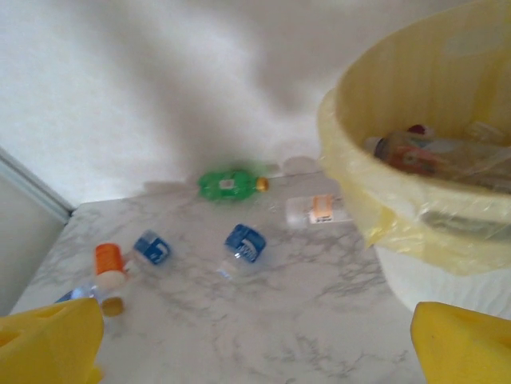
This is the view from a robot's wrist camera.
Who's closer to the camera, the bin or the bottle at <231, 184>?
The bin.
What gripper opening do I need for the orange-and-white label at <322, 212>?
Approximately 1.4 inches.
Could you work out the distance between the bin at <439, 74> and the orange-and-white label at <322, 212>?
Approximately 10.2 inches.
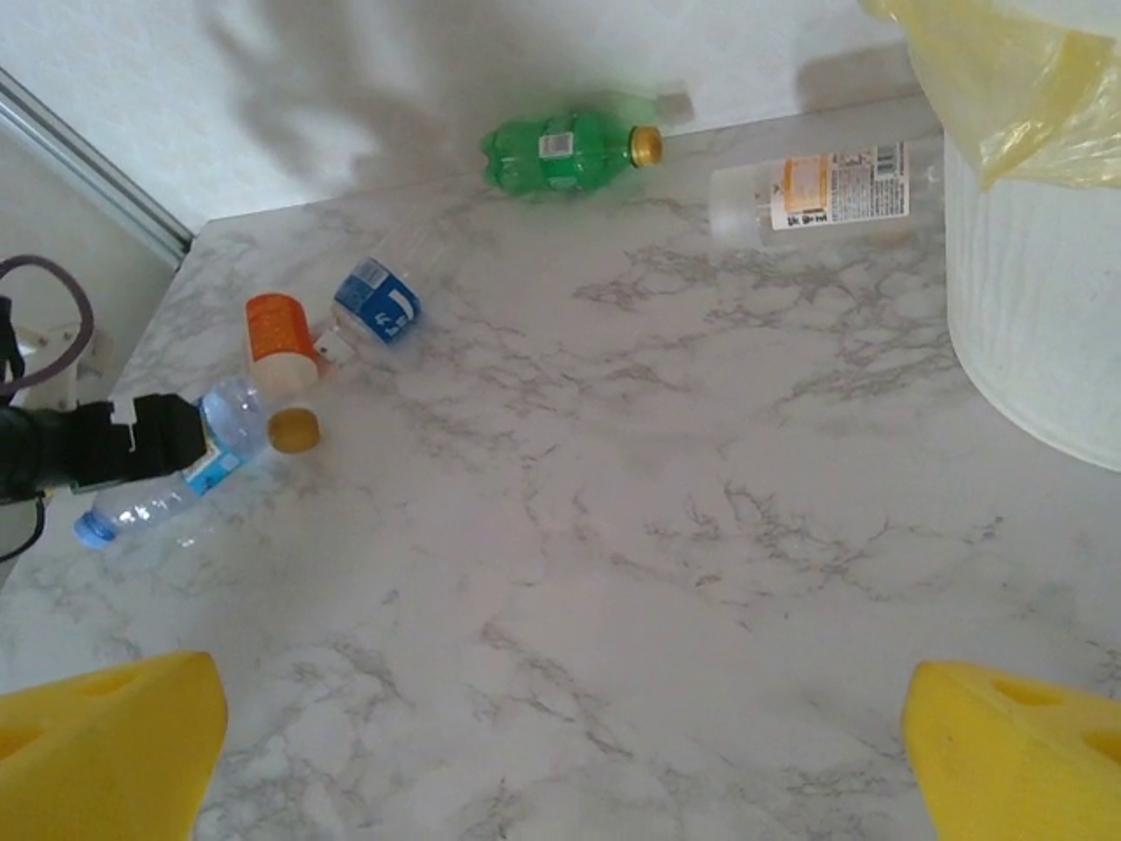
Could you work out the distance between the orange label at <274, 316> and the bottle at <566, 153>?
Approximately 11.4 inches.
